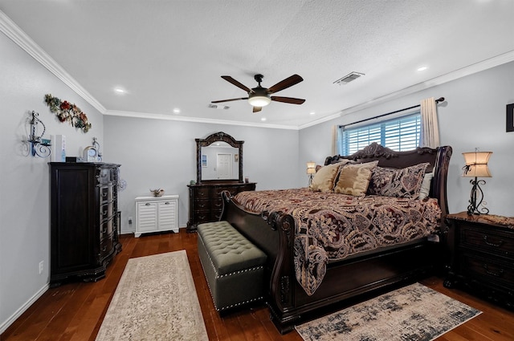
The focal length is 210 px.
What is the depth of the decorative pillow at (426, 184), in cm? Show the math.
Endpoints: (429, 172), (422, 200)
Real span ~ 37.8 cm
Span in the image = sqrt((429 - 422)**2 + (200 - 172)**2) = 29 px
Distance from the camera = focal length * real span / span in the image = 210 * 37.8 / 29 = 273.7 cm
